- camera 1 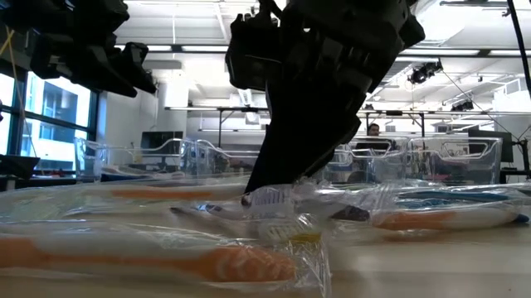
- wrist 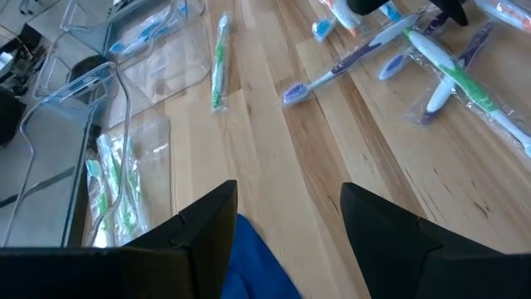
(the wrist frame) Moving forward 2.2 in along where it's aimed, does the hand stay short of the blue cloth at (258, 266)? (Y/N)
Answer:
Y
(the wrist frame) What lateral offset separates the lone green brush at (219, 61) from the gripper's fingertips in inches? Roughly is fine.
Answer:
3 left
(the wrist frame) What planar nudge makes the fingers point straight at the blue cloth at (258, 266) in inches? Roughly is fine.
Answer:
1 left and 5 down
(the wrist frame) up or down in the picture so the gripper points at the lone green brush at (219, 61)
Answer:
up
